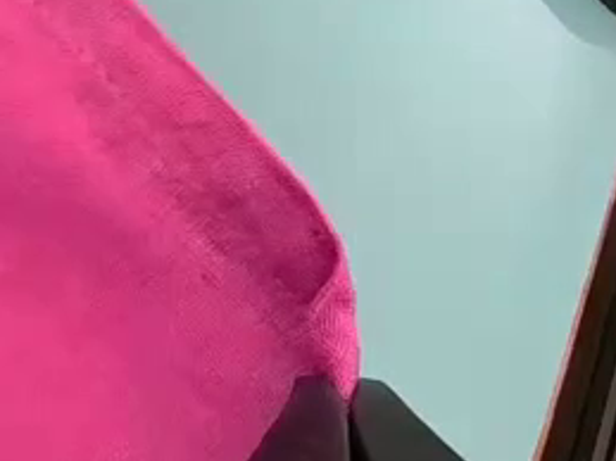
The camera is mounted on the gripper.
Of the spot at pixel (x=545, y=229) and the spot at pixel (x=286, y=105), the camera is farther from the spot at pixel (x=545, y=229).
The camera sees the spot at pixel (x=286, y=67) at a depth of 0.223 m.
Seen from the camera, of the spot at pixel (x=384, y=150) and the spot at pixel (x=524, y=179) the further one is the spot at pixel (x=524, y=179).
Seen from the camera, the spot at pixel (x=605, y=319) lies at a depth of 0.310 m.
Seen from the camera, the spot at pixel (x=474, y=165) lies at a depth of 0.273 m.
